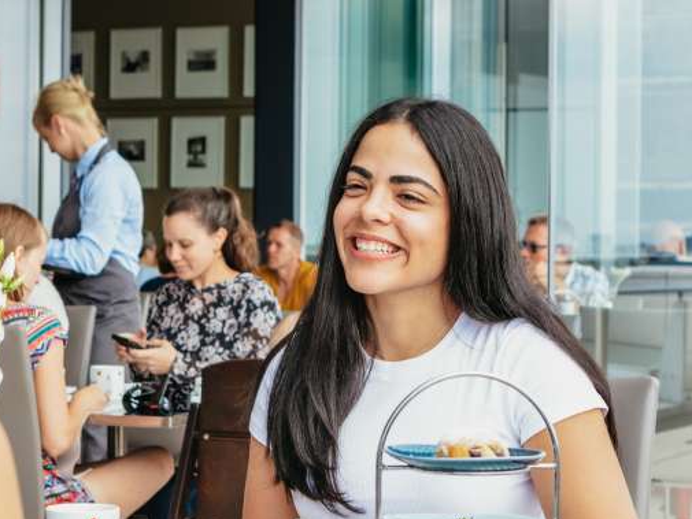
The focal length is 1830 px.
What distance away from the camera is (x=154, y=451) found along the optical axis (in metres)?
5.24

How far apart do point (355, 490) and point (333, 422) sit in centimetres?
9

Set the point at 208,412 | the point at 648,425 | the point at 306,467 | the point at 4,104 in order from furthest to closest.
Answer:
1. the point at 4,104
2. the point at 208,412
3. the point at 648,425
4. the point at 306,467

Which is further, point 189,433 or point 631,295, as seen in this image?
point 631,295

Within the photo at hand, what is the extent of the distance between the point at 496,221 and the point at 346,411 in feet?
1.01

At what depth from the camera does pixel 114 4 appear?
41.1 ft

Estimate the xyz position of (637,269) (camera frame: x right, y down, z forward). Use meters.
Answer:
(0.87, 0.03, 5.42)

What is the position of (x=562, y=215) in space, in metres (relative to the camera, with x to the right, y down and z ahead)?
(0.61, -0.12, 5.12)

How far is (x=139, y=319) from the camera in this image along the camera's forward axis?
22.8ft

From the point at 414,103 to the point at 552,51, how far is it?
2.77 meters

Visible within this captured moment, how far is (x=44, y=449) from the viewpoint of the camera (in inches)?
174

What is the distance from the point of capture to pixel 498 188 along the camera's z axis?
90.9 inches

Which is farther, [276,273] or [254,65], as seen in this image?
[254,65]

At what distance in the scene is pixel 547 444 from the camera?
88.5 inches

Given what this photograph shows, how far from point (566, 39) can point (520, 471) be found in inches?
126

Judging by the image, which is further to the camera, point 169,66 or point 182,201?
point 169,66

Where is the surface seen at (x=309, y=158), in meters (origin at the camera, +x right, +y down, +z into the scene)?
(-0.22, -0.59, 10.71)

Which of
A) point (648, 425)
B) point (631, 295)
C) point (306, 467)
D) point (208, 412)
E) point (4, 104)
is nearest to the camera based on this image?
point (306, 467)

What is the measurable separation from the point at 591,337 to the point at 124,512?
4.84 feet

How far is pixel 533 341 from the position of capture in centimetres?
233

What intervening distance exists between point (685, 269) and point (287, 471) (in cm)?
347

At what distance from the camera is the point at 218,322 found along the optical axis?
5.73 meters

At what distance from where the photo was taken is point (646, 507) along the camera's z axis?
283 centimetres
